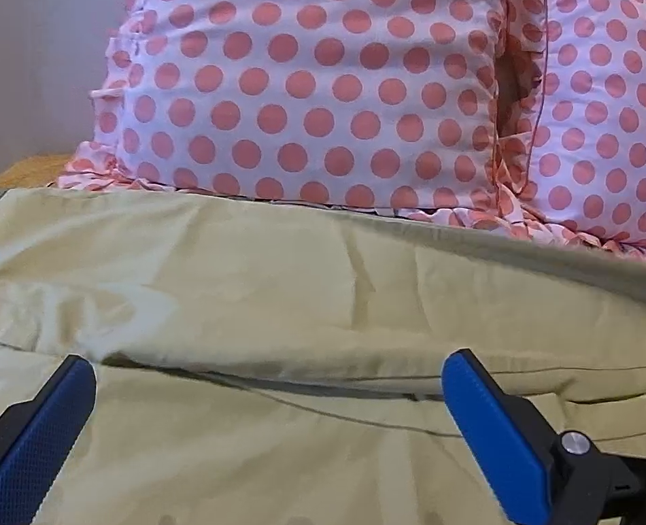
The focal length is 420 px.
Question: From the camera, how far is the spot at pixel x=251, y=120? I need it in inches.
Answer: The spot at pixel x=251, y=120 sits about 14.8 inches away.

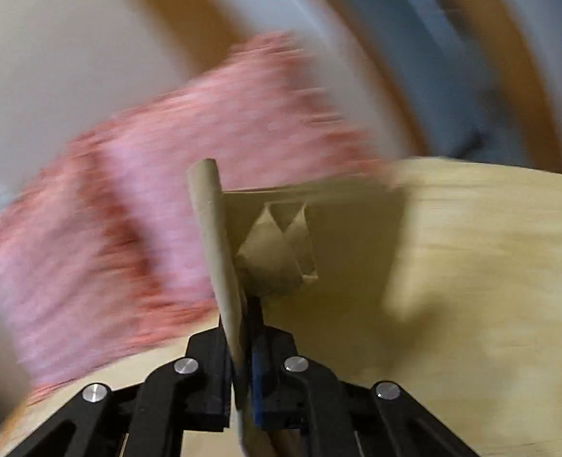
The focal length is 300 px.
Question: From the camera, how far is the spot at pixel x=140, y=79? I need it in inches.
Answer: The spot at pixel x=140, y=79 sits about 21.3 inches away.

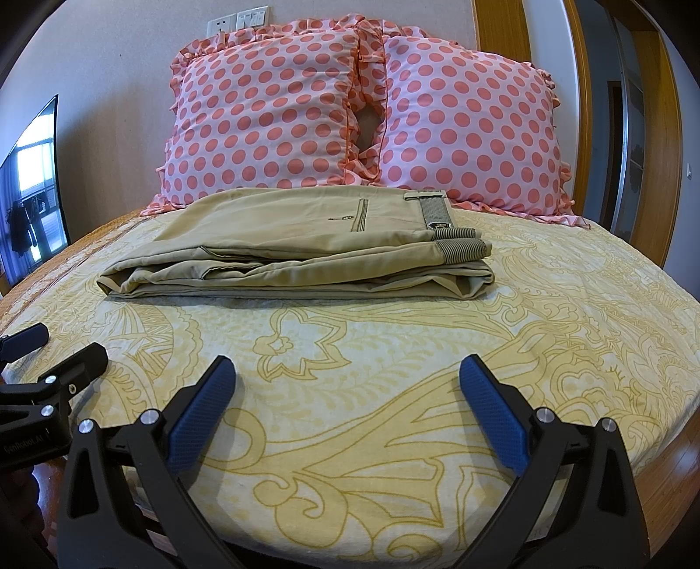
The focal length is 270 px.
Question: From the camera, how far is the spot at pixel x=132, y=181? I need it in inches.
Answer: The spot at pixel x=132, y=181 sits about 22.3 inches away.

